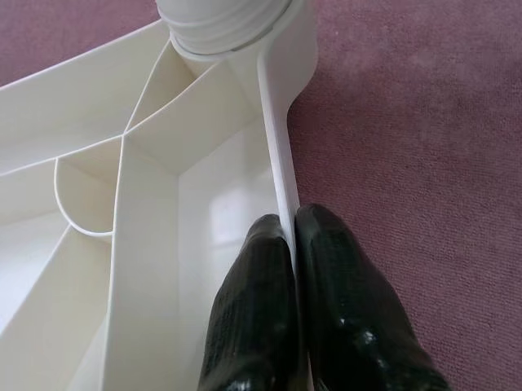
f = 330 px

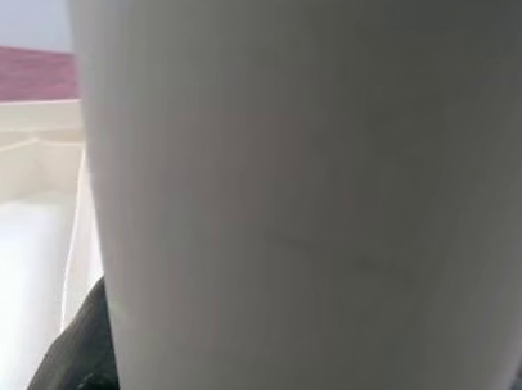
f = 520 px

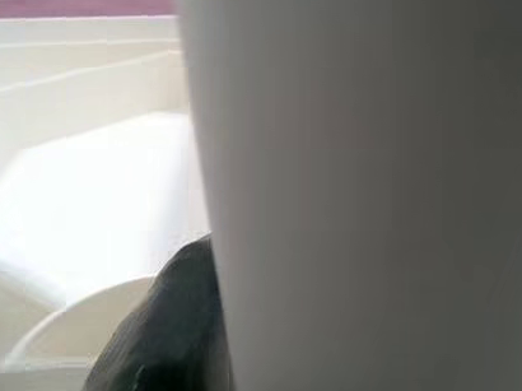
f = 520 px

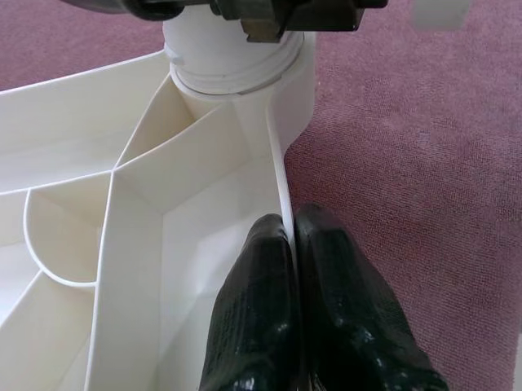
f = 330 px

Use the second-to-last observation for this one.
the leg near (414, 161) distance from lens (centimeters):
5.0
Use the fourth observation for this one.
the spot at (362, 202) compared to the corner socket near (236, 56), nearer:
corner socket near (236, 56)
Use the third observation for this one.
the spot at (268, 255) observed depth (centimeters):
6.2
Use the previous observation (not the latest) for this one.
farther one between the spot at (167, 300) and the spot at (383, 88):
spot at (167, 300)
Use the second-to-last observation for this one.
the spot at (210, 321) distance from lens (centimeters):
6.9
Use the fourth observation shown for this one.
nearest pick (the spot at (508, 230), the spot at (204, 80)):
spot at (204, 80)
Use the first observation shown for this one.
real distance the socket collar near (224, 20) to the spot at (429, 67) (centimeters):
10.8
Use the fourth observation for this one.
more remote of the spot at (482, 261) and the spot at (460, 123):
spot at (460, 123)
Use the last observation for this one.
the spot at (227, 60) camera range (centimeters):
10.7
